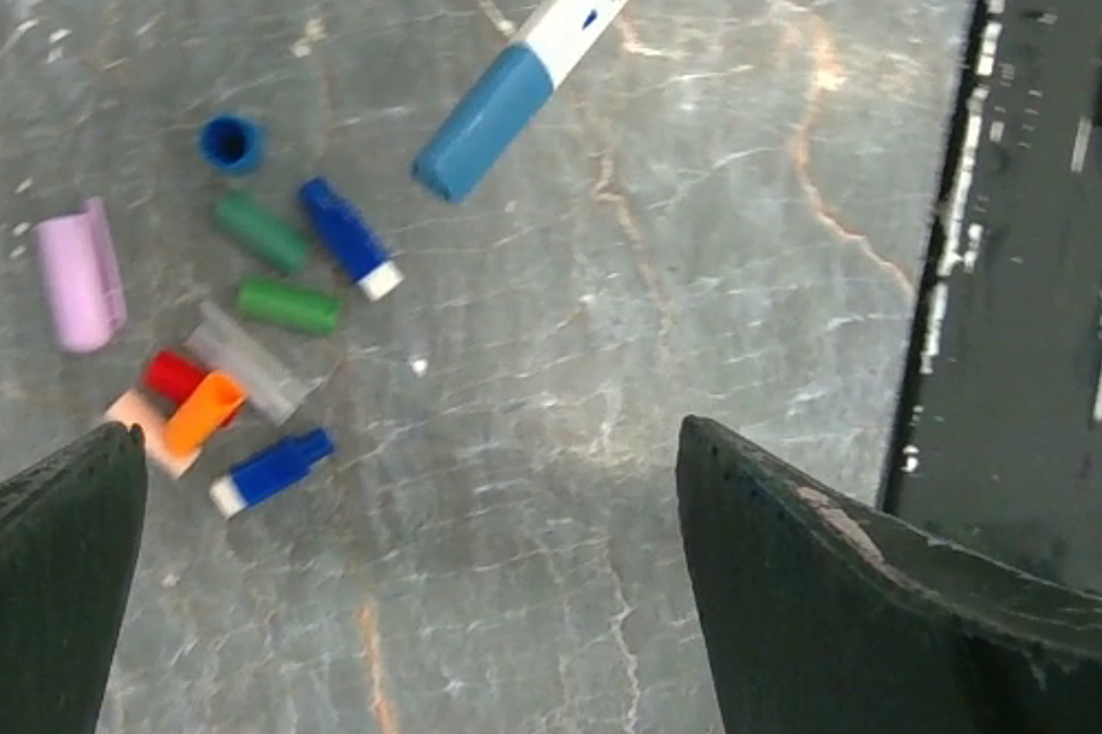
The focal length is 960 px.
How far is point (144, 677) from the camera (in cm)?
31.2
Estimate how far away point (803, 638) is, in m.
0.100
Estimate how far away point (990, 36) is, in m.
0.309
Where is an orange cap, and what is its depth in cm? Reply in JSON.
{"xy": [214, 400], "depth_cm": 28.5}
